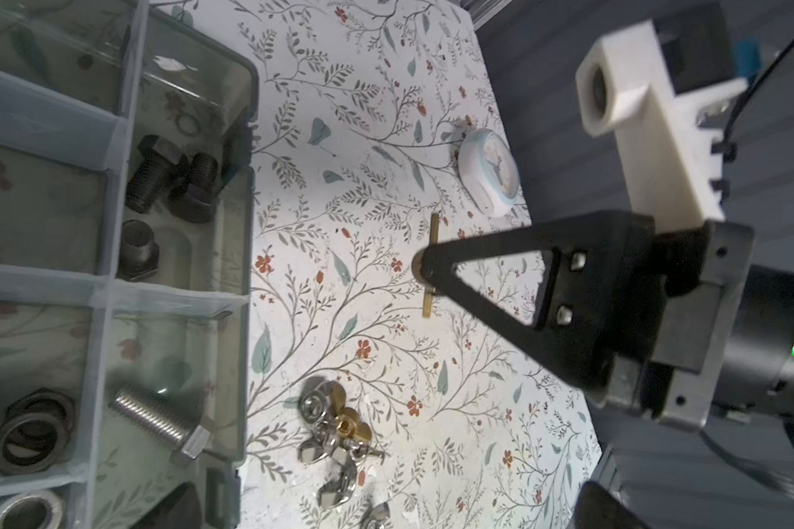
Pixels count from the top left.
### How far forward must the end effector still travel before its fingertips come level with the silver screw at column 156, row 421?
8.7 centimetres from the fingertips.

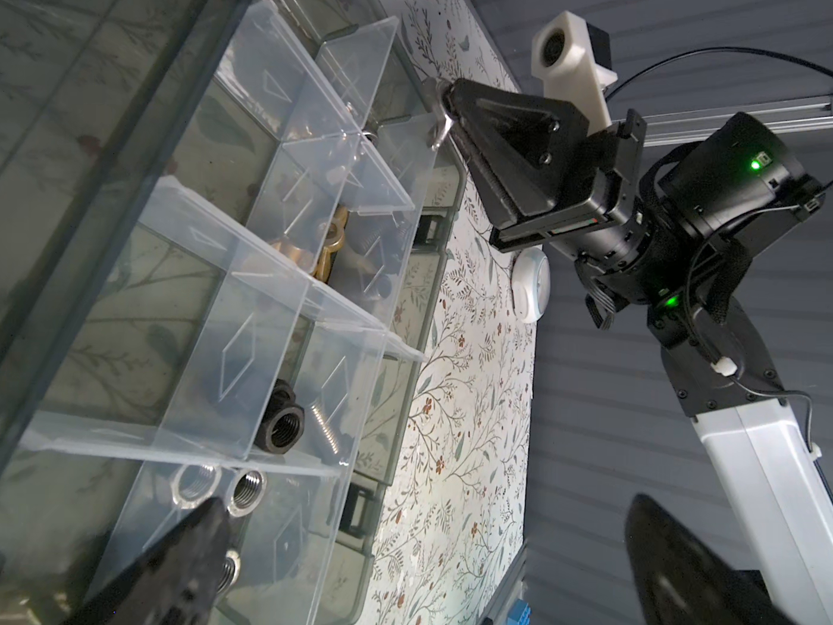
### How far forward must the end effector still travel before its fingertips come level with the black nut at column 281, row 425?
9.8 centimetres from the fingertips.

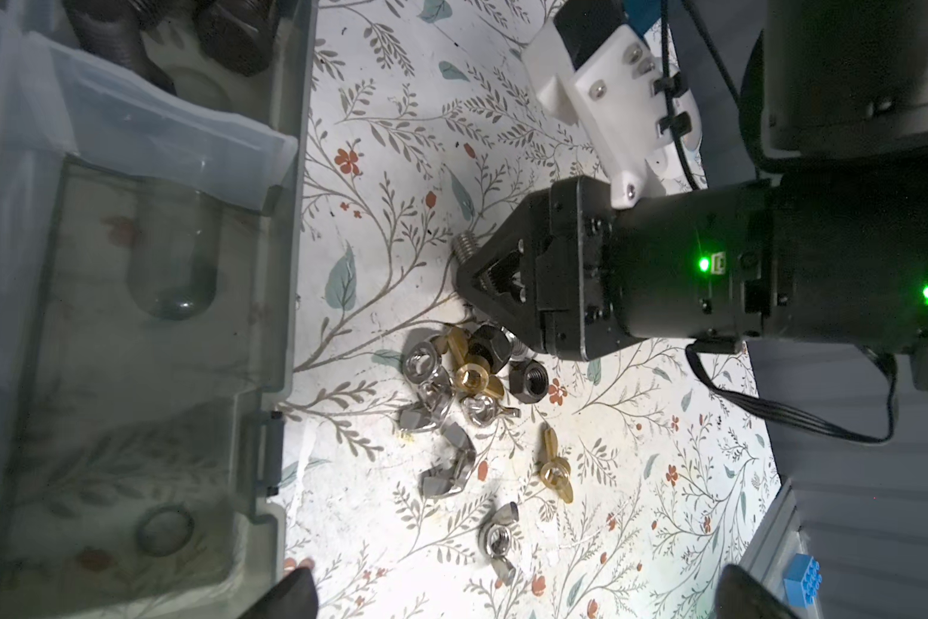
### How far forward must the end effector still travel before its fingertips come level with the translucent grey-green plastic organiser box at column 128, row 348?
6.9 centimetres from the fingertips.

